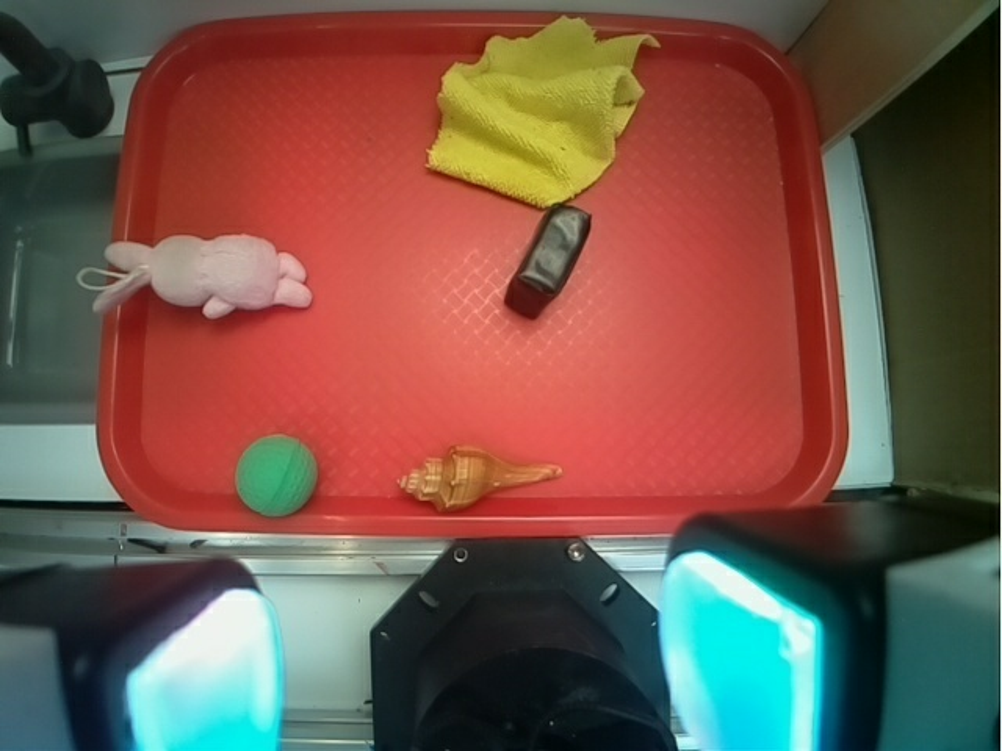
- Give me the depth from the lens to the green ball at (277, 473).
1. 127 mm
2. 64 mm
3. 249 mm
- 3
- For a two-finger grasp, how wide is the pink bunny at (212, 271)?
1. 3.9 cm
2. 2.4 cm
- 1
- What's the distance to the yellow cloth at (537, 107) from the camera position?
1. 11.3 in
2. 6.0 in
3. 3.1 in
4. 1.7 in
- 1
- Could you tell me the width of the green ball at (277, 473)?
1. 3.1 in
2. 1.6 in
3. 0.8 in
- 2
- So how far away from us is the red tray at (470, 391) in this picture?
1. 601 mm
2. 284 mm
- 2
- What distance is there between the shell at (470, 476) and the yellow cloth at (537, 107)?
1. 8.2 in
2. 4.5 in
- 1
